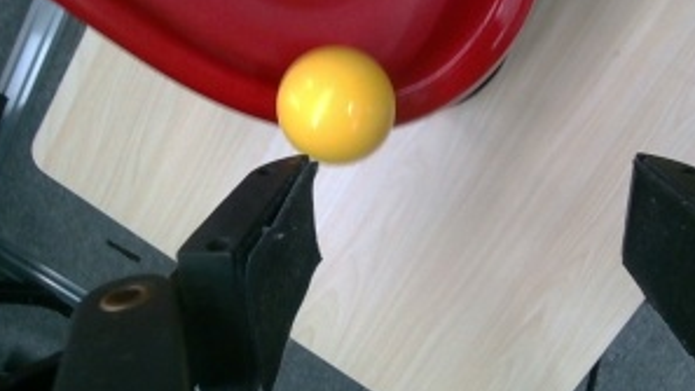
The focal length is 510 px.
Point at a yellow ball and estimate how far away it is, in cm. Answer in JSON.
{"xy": [335, 104], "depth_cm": 12.5}
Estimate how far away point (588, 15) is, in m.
0.445
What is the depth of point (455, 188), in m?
0.480
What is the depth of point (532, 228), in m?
0.478
